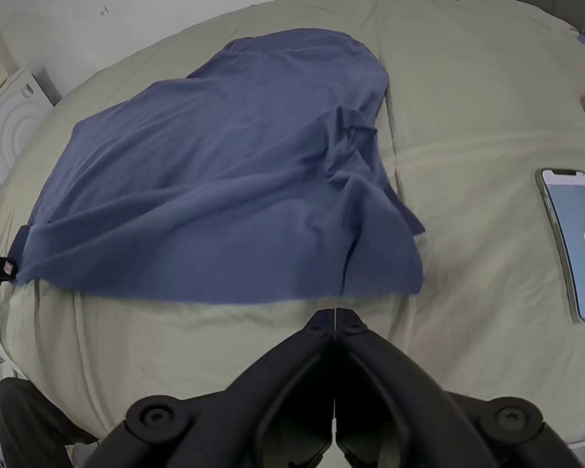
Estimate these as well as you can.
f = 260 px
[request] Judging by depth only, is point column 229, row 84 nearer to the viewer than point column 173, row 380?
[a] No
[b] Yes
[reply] a
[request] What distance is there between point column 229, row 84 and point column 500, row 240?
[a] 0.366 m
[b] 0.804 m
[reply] a
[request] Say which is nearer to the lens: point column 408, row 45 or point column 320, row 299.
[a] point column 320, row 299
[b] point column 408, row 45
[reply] a
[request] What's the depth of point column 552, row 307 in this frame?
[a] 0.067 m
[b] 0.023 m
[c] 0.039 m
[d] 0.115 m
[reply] d
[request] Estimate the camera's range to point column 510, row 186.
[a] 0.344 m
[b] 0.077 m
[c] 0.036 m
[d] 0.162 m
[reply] d
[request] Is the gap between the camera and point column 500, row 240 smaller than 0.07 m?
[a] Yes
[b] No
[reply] b
